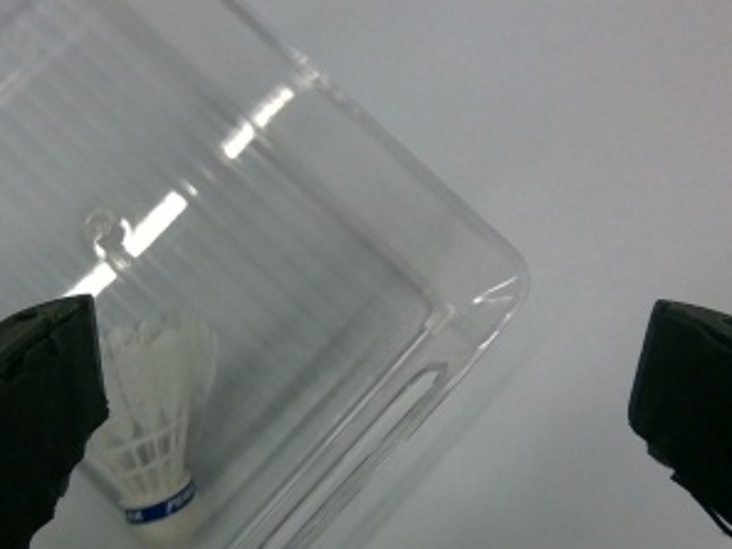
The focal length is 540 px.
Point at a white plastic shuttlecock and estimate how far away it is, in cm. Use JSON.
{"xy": [157, 352], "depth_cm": 21.4}
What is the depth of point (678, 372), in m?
0.078
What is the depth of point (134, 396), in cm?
21.0
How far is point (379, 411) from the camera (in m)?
0.220
